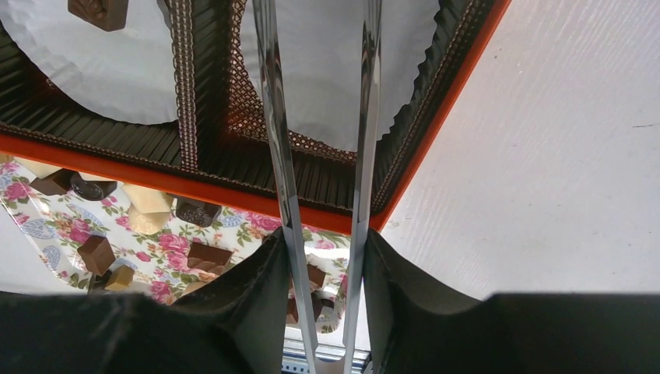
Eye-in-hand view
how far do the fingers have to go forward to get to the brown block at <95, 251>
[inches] 2.6 inches forward.
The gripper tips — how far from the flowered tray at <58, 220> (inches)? Distance is 11.2 inches.
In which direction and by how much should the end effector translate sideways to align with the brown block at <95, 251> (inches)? 8.2 inches left or so.
